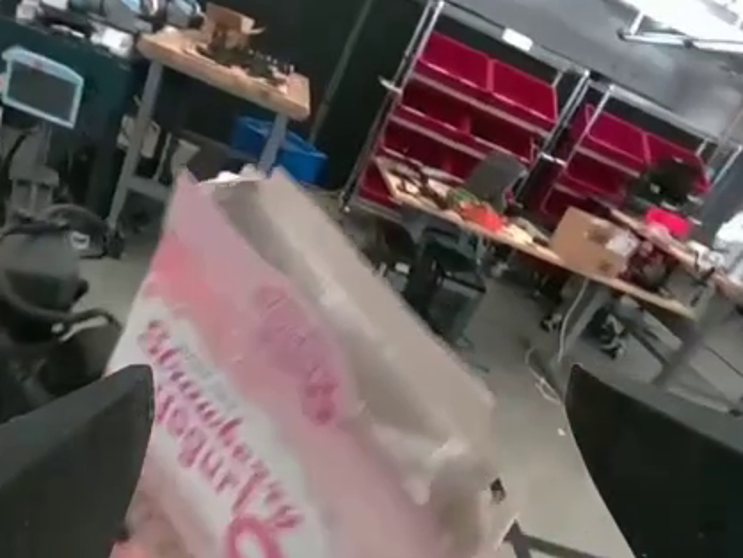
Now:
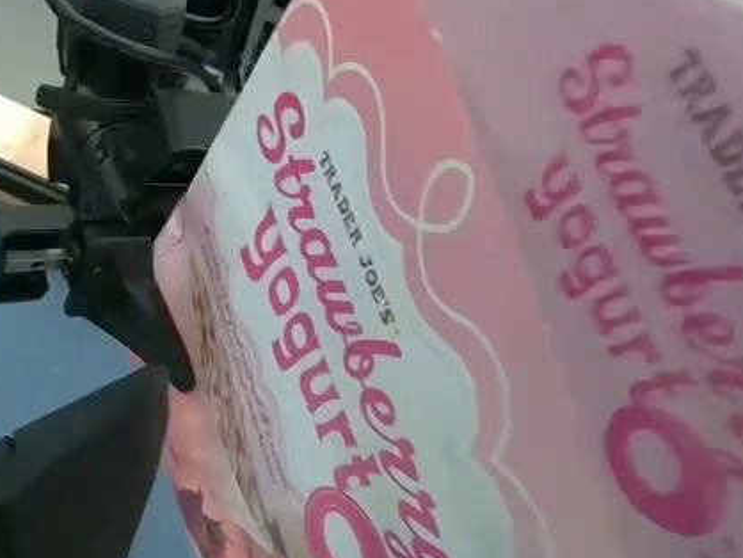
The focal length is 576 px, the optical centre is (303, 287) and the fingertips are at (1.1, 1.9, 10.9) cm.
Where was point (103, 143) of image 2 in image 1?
[24, 367]
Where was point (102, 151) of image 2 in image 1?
[23, 372]
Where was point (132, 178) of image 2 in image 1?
[55, 390]
